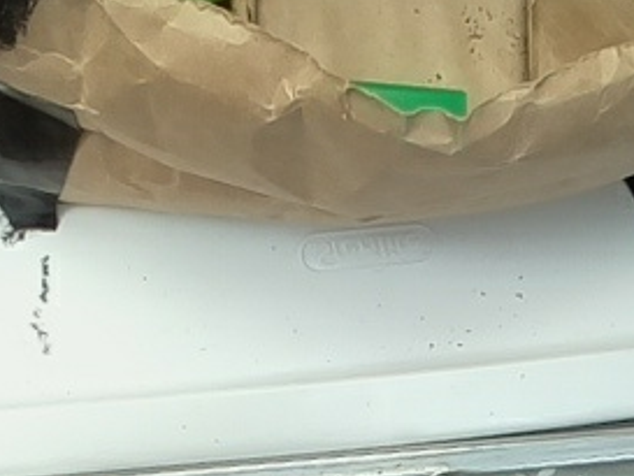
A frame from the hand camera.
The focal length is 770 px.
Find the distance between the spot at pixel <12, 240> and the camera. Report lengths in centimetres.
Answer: 29.9 centimetres
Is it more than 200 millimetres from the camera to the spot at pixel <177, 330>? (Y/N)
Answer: Y
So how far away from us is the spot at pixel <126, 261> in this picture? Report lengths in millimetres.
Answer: 299 millimetres
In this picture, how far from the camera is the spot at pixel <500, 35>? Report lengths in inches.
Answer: 12.4 inches
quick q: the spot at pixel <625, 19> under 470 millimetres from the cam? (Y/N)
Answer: Y
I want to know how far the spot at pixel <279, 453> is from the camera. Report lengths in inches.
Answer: 11.2 inches
